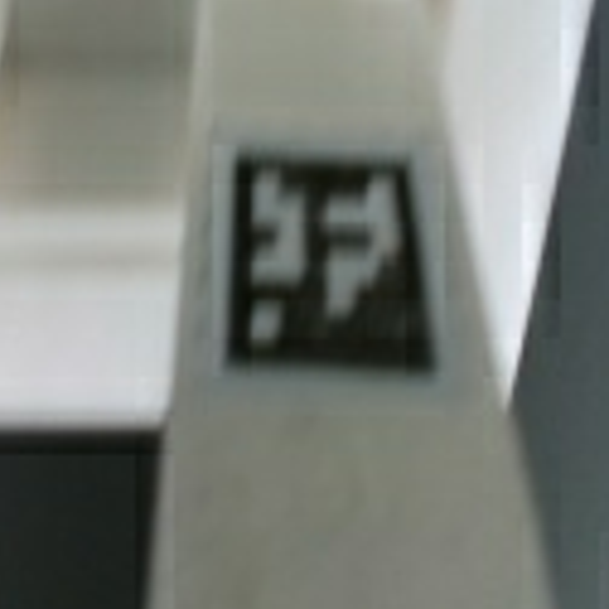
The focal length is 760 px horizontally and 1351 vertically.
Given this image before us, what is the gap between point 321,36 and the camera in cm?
10.0

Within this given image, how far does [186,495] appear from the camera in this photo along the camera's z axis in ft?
0.212

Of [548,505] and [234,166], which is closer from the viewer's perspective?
[234,166]

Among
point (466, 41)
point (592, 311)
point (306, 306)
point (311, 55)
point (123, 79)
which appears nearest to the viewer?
point (306, 306)

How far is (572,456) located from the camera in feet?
0.645

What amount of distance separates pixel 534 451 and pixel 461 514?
0.451 feet

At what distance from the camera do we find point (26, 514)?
0.646 ft

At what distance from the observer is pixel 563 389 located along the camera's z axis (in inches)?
7.39

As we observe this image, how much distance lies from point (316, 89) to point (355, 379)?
29 millimetres

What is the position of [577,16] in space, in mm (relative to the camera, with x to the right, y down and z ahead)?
(41, -24, 116)

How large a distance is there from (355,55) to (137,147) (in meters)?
0.054

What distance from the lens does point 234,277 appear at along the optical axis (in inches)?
3.04

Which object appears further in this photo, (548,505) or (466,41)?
(548,505)

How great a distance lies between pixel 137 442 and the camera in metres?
0.189

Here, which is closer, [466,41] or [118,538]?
[466,41]

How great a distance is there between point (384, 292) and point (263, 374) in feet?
0.046

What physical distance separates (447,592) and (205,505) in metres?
0.020

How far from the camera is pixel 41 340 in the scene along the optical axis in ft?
0.432

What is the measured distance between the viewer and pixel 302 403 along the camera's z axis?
70mm

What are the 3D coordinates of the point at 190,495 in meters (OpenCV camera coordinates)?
(-0.010, 0.009, 0.065)

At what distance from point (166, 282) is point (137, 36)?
0.031 meters

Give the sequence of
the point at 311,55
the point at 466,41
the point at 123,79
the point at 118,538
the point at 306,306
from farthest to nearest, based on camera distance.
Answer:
the point at 118,538
the point at 123,79
the point at 466,41
the point at 311,55
the point at 306,306

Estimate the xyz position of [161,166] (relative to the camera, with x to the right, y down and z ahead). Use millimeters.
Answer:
(-26, -14, 135)
